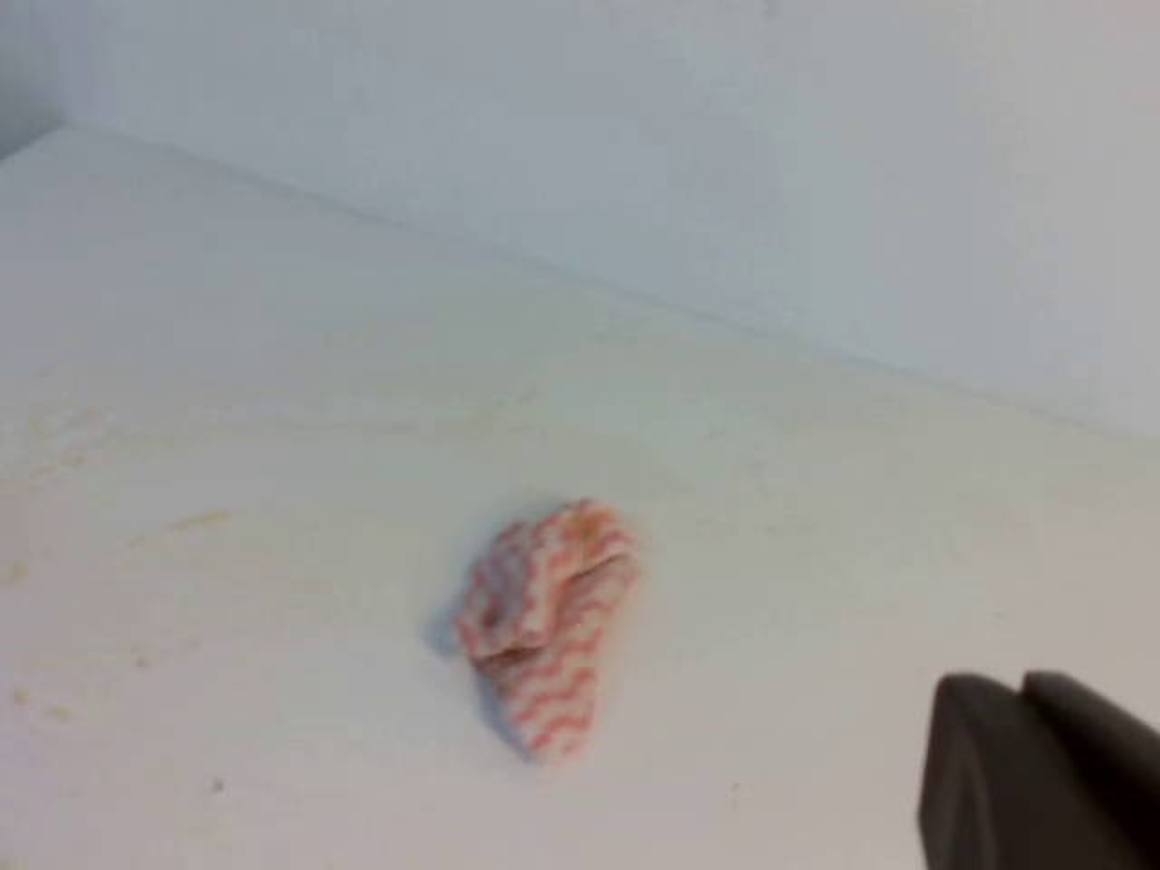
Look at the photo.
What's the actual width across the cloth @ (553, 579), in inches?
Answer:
It measures about 2.6 in.
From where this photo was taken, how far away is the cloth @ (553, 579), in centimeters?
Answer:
I'd estimate 48.6 cm.
